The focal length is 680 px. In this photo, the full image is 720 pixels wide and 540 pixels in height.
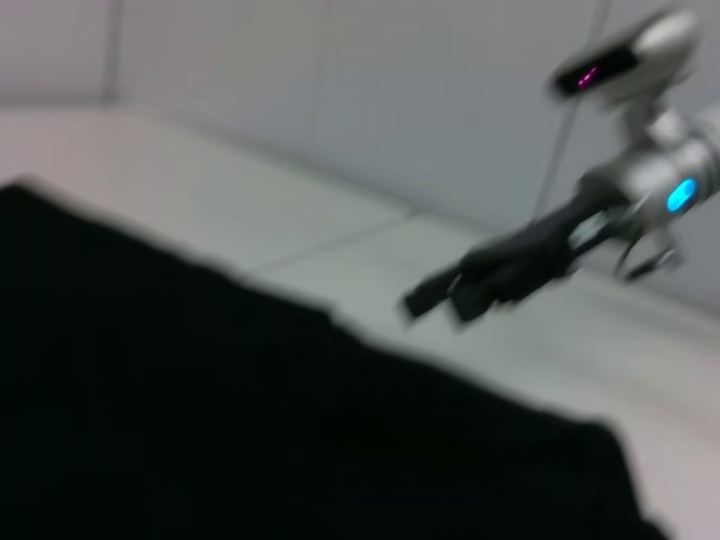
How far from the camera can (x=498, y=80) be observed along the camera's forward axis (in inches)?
35.36

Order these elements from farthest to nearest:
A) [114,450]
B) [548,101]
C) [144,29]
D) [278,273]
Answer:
[144,29]
[548,101]
[278,273]
[114,450]

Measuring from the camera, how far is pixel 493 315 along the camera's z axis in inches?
25.51

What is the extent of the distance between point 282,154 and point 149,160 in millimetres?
219

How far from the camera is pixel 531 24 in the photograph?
0.860 metres

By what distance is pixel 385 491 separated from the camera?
37.4 cm

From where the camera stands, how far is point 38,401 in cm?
38.7

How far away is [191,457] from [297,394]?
0.286 ft

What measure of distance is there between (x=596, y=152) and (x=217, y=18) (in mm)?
607

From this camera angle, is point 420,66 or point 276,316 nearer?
point 276,316

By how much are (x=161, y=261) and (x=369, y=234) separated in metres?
0.264

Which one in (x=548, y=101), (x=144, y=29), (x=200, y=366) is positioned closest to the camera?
(x=200, y=366)

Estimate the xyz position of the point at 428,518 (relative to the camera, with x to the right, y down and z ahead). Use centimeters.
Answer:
(4.0, 12.9, 36.2)

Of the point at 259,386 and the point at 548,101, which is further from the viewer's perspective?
the point at 548,101

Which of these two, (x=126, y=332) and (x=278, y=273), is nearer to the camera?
(x=126, y=332)

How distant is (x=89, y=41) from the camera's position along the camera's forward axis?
1061mm

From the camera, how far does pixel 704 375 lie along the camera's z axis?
0.631 meters

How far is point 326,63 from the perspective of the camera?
100.8 cm

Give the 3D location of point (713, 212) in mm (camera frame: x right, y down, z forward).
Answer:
(428, -73, 820)

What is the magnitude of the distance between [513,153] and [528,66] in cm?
11.0

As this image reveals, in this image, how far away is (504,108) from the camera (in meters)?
0.905

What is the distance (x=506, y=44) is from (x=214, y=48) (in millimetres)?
470

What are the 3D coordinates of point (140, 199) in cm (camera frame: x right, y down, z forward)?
(-21.9, -7.6, 71.1)
